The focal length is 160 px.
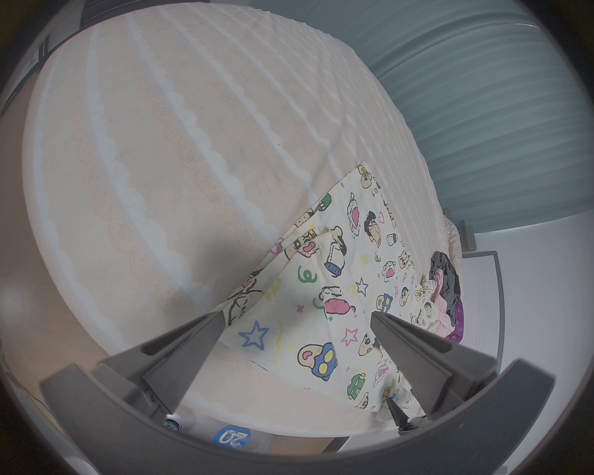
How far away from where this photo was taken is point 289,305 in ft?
0.431

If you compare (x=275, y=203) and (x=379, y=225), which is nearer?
(x=275, y=203)

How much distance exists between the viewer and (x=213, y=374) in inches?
3.81

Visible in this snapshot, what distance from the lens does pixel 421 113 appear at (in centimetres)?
83.4

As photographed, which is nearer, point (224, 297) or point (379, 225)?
point (224, 297)

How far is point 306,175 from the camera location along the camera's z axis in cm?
18.7

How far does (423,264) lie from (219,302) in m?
0.581

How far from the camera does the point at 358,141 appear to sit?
0.940 ft

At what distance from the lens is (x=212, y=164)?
12.6 cm

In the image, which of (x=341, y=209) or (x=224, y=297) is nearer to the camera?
(x=224, y=297)

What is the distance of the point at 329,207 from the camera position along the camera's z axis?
19.7 cm

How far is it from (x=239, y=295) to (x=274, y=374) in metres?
0.089

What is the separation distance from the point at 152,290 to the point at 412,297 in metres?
0.490

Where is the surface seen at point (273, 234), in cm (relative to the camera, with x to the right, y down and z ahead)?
(-2.2, -0.3, 15.0)

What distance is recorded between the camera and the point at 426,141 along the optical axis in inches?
37.58

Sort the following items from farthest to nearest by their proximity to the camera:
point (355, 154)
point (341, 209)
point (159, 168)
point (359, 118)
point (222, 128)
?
point (359, 118)
point (355, 154)
point (341, 209)
point (222, 128)
point (159, 168)

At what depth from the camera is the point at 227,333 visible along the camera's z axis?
9.6 cm

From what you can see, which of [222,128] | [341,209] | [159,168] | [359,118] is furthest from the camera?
[359,118]

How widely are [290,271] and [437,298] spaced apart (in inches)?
25.18

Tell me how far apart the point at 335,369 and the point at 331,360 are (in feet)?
0.114

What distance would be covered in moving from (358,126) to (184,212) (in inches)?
14.99

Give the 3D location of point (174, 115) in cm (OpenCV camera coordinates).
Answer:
(-11.6, -11.7, 10.6)

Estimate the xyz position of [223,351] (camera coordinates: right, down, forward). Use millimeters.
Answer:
(-58, 91, 106)
